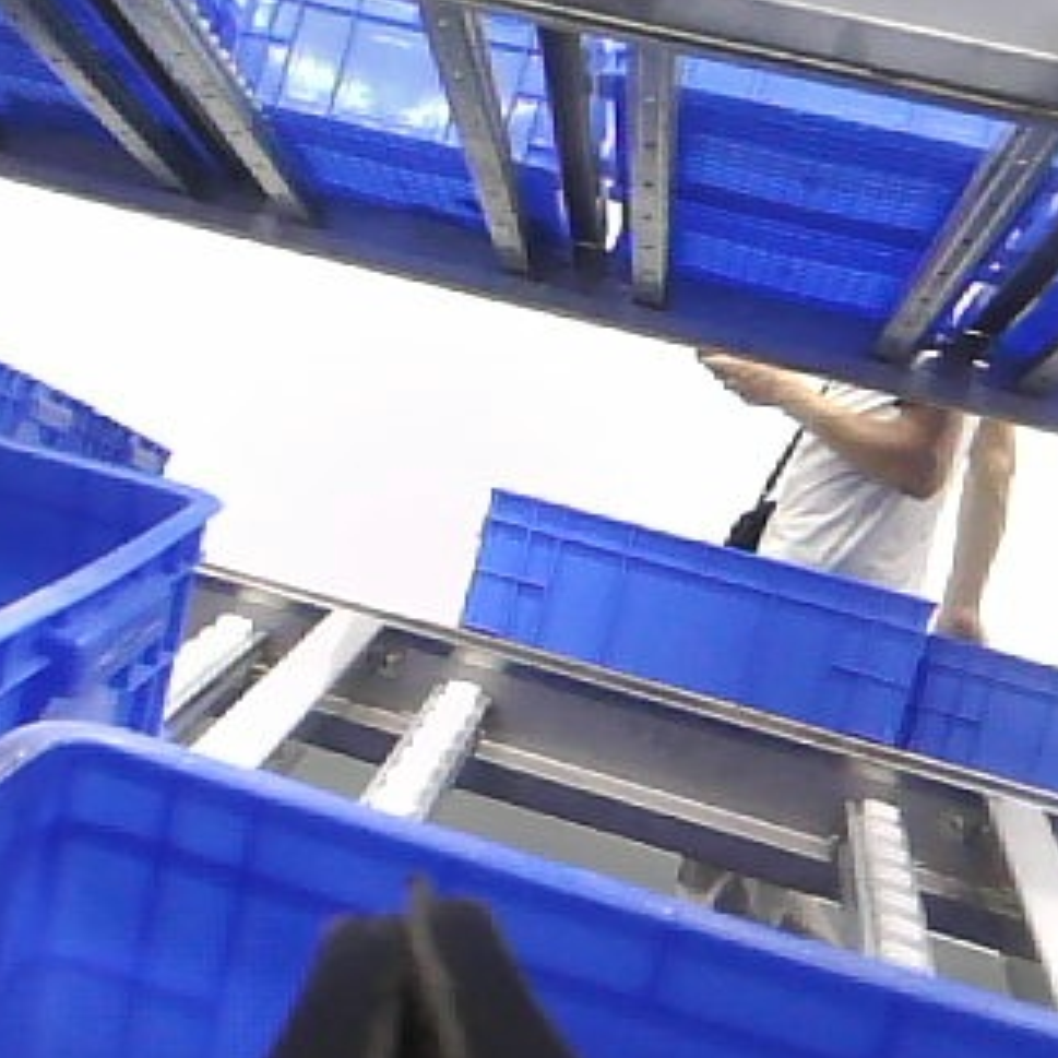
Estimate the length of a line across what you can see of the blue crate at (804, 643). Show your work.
Real span ~ 42.6 cm
Opposite edges: (479, 556), (916, 673)
Span in pixels = sqrt((916 - 479)**2 + (673 - 556)**2) = 452 px
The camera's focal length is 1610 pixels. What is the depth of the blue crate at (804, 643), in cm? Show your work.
Depth = focal length * real span / span in pixels = 1610 * 42.6 / 452 = 151.7 cm
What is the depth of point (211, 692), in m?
1.095
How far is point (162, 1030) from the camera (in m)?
0.538
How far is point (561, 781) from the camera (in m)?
1.170
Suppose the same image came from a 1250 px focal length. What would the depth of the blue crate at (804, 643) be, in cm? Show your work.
Depth = focal length * real span / span in pixels = 1250 * 42.6 / 452 = 117.8 cm
